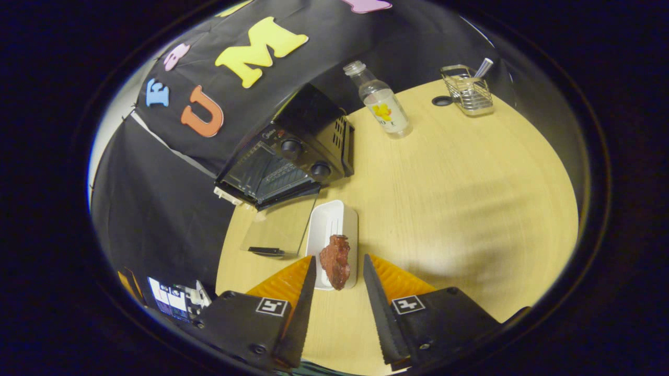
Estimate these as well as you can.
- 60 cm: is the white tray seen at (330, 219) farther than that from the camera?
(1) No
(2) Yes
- 1
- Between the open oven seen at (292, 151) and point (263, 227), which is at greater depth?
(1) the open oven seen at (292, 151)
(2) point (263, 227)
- 2
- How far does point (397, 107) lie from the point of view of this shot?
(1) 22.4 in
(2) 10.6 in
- 2
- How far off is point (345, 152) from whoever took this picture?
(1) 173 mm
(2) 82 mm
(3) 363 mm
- 3
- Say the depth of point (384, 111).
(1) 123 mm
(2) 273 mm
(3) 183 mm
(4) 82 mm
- 2
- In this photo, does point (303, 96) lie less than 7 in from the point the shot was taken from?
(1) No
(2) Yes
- 1
